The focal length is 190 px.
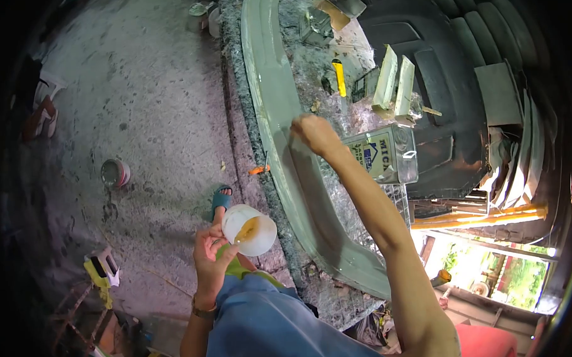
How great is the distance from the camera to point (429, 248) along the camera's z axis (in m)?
2.08

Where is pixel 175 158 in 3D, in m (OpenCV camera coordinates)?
(-0.747, -0.140, 1.147)

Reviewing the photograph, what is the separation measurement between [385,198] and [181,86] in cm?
144.2

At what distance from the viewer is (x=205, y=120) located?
3.945 feet

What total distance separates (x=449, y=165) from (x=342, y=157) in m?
1.33

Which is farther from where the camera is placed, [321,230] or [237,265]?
[237,265]

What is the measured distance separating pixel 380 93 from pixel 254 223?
52.3 centimetres

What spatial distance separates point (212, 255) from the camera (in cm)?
34.5

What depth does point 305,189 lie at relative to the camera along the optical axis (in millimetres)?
552

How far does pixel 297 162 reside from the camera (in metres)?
0.55

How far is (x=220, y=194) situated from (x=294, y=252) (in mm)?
810

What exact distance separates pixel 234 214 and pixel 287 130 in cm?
30.1

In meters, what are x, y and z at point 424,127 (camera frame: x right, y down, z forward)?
(1.072, -0.405, 1.177)

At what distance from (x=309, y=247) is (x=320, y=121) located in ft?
1.24

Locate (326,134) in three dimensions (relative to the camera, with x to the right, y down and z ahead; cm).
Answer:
(8.1, -9.0, 37.9)

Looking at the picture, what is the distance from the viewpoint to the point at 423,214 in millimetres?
1389

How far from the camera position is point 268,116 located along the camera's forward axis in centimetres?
53.1

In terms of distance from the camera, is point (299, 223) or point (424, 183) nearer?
point (299, 223)

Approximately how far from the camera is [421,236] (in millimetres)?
2157

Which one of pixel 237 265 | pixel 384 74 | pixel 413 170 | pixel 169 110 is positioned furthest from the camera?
pixel 169 110

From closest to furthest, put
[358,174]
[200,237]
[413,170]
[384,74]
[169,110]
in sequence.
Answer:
1. [200,237]
2. [358,174]
3. [413,170]
4. [384,74]
5. [169,110]

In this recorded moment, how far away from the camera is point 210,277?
0.947ft

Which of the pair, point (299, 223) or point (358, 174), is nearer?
point (358, 174)
